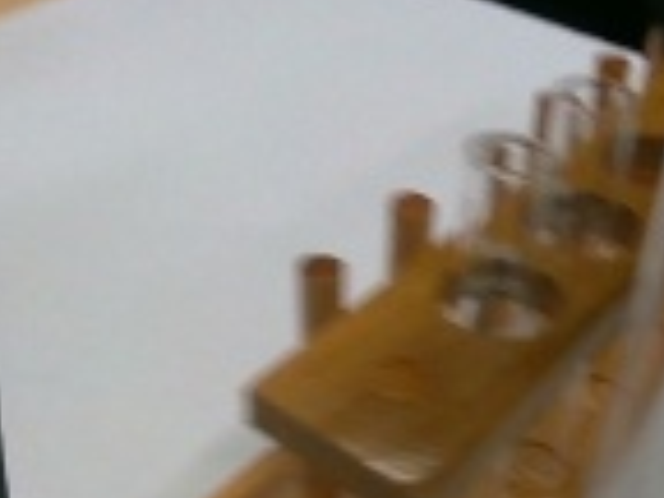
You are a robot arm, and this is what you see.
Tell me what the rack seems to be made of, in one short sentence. It seems to be made of wood.
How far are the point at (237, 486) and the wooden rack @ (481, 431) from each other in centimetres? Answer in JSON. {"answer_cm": 9.4}
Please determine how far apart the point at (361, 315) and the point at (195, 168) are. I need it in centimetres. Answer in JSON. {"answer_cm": 20.2}
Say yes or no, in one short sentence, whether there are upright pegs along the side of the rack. Yes, upright pegs stand along one side of the rack.
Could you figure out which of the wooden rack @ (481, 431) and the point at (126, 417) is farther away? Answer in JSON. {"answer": "point at (126, 417)"}
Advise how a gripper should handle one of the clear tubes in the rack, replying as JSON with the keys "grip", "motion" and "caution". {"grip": "close gently around the sides near the rim", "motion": "lift straight up along the tube's axis until it clears the hole", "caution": "it may be fragile, so avoid squeezing hard or knocking the nearby pegs"}
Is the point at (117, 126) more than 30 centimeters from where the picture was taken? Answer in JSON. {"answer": true}
